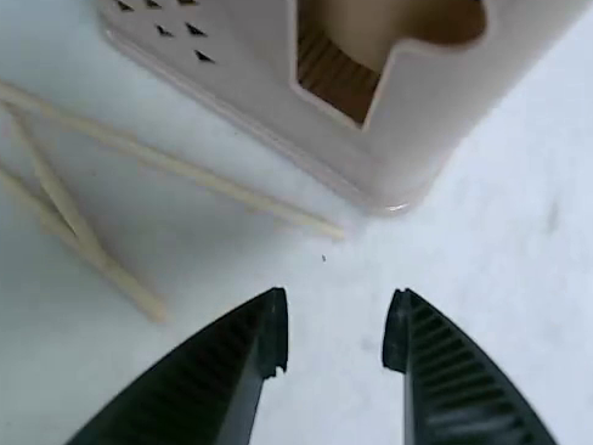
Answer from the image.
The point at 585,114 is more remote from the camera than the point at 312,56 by 7.8 centimetres.
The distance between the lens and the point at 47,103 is 21.6 centimetres.
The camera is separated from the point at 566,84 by 22.4 centimetres.
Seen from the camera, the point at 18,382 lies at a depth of 19.2 centimetres.
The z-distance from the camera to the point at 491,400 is 9.4 centimetres.
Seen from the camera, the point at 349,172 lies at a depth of 19.0 centimetres.
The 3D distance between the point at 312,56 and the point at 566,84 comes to 13.5 centimetres.
